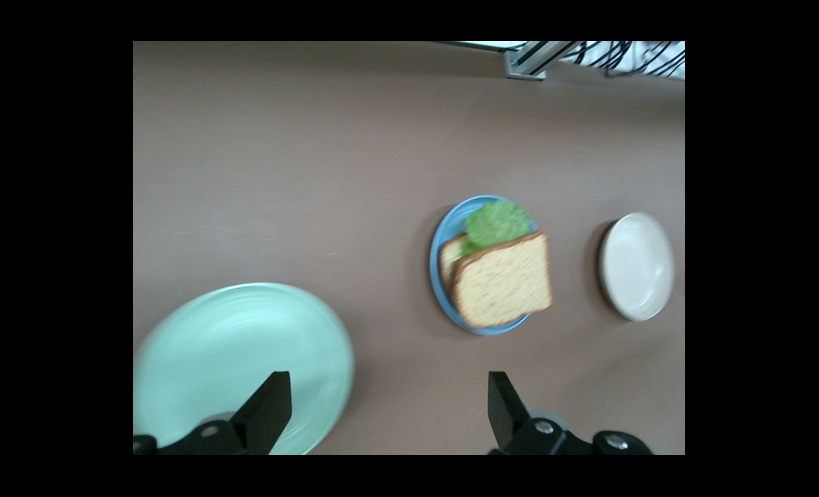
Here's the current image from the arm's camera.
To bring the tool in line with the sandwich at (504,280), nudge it right.
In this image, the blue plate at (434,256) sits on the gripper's right.
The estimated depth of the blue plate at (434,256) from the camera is 46.1 cm.
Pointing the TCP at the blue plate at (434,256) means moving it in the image up.
